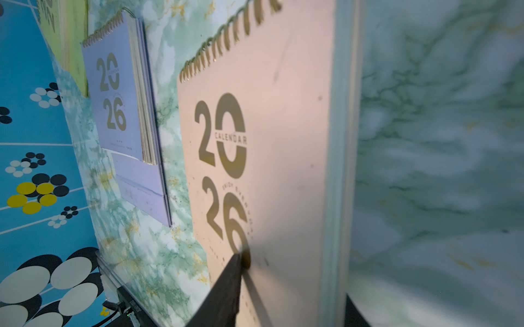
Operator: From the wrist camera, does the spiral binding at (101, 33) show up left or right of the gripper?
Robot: left
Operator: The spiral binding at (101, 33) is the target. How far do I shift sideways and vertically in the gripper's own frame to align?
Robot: left by 19.9 cm / up by 11.6 cm
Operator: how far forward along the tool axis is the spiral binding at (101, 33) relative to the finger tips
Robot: approx. 18.4 cm
